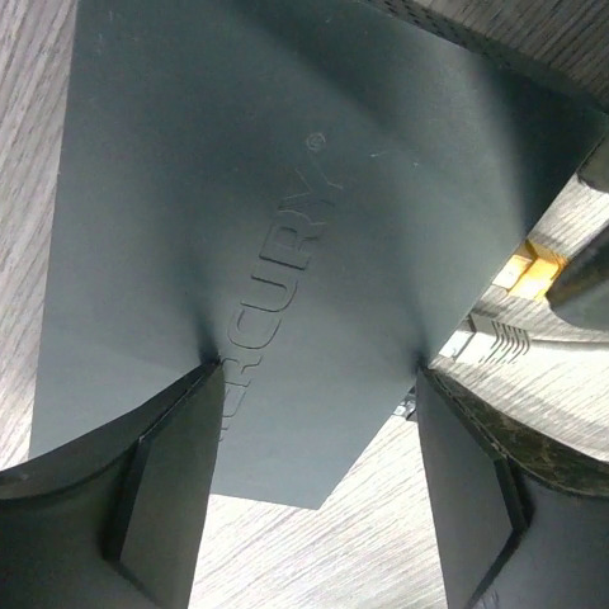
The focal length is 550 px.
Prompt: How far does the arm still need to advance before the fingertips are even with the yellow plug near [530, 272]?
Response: 0.016 m

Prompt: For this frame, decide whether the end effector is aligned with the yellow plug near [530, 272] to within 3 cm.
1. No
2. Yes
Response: 1.

